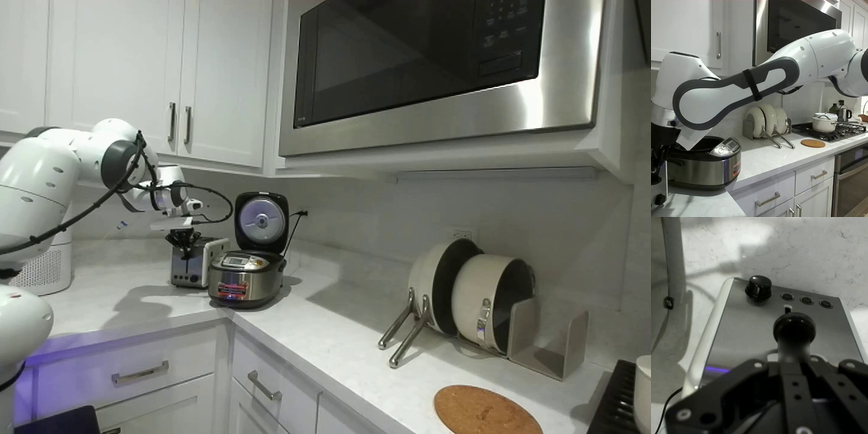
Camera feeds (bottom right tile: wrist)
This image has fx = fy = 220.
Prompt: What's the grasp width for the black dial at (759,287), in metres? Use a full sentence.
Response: Width-wise, the black dial at (759,287) comes in at 0.026 metres.

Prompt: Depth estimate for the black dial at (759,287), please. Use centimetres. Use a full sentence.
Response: In camera coordinates, the black dial at (759,287) has a depth of 23.0 centimetres.

